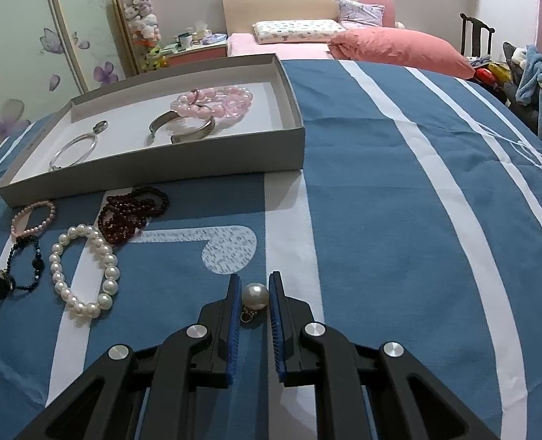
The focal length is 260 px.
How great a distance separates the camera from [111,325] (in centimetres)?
11.5

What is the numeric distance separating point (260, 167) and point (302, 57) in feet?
4.510

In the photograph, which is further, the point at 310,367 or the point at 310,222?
the point at 310,222

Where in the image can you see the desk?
(380, 196)

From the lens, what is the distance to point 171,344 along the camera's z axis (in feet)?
0.224

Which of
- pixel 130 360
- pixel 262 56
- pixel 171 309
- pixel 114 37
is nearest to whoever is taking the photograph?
pixel 130 360

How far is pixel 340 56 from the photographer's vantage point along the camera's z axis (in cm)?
114.9

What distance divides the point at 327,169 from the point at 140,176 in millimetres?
138

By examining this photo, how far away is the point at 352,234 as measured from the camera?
0.485ft

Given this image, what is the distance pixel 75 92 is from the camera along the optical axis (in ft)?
3.505

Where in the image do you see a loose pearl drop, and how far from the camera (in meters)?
(254, 295), 0.117 meters

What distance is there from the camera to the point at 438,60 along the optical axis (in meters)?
0.849

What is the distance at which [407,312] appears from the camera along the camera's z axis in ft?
0.378

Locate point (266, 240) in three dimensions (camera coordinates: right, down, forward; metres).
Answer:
(-0.003, 0.012, 0.148)

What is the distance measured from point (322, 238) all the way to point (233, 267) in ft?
0.174

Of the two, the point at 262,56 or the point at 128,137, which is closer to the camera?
the point at 128,137

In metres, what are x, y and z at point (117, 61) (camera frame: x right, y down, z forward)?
(-1.204, -1.278, 1.489)

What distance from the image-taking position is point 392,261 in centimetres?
13.4

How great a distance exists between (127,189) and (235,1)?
6.986ft
